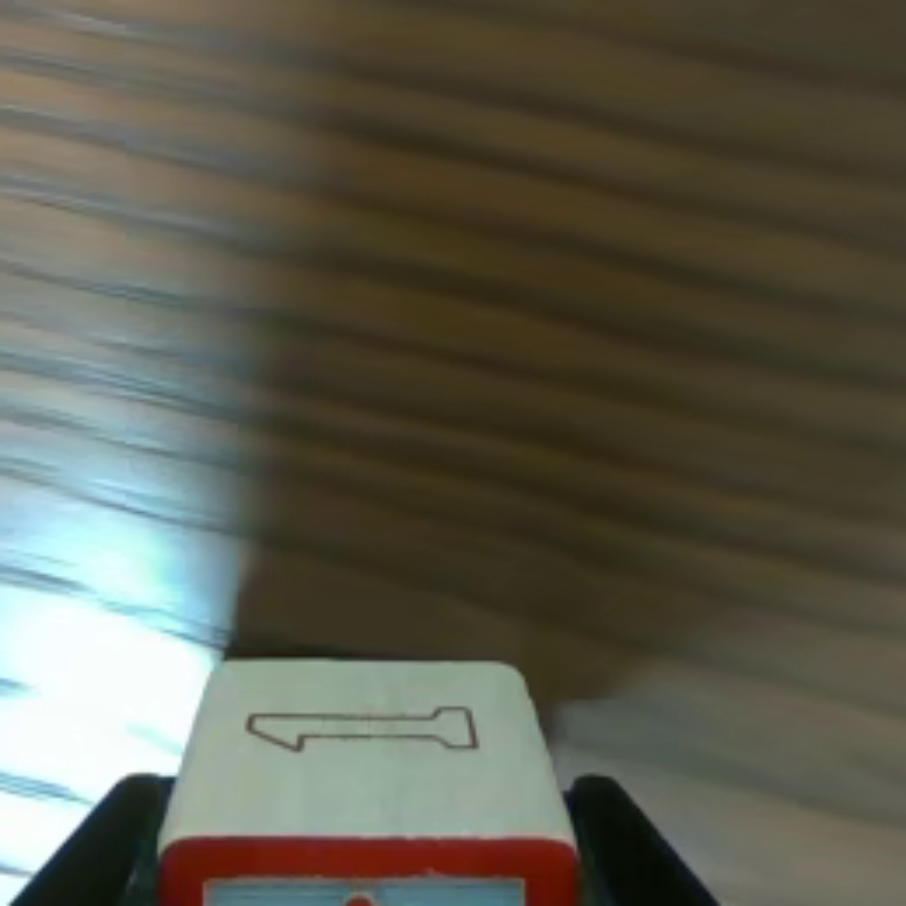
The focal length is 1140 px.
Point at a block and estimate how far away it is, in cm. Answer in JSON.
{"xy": [369, 837], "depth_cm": 7.8}
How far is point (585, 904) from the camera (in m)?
0.08
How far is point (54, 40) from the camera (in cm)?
9.7
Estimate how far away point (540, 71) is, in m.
0.10
